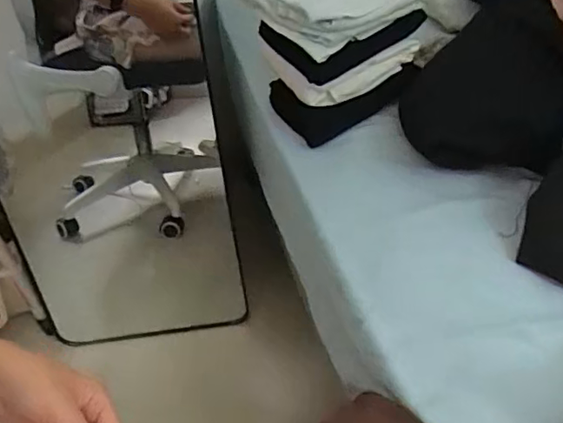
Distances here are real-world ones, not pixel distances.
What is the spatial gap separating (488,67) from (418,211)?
0.208m

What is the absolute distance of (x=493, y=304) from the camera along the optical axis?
0.508 metres

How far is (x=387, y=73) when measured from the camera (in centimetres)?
65.1

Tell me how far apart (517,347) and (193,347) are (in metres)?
0.742

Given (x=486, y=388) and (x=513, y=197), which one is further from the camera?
(x=513, y=197)

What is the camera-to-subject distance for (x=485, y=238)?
0.555 m

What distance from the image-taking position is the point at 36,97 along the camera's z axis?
1309mm

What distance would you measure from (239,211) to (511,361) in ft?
2.034

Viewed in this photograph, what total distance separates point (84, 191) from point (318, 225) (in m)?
1.180

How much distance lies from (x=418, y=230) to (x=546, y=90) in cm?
23.1

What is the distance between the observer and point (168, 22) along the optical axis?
1.176 metres

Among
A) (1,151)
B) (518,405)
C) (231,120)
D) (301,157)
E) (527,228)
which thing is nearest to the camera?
(518,405)

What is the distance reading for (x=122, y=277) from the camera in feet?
5.239

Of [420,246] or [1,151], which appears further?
[1,151]

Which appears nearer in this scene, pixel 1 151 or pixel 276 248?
pixel 276 248

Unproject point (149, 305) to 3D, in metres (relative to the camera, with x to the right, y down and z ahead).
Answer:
(-0.360, 0.255, 1.574)

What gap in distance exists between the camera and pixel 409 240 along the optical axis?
0.571 metres

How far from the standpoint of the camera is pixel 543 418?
442 millimetres

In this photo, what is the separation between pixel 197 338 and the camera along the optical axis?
1.107 metres

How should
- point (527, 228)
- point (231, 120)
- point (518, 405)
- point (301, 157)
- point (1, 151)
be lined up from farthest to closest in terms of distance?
point (1, 151) > point (231, 120) > point (301, 157) > point (527, 228) > point (518, 405)

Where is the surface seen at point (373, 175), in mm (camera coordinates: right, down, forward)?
(107, -43, 639)

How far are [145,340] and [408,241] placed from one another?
0.697 metres

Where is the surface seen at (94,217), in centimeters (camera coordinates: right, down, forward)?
(-54.2, 1.2, 164.3)
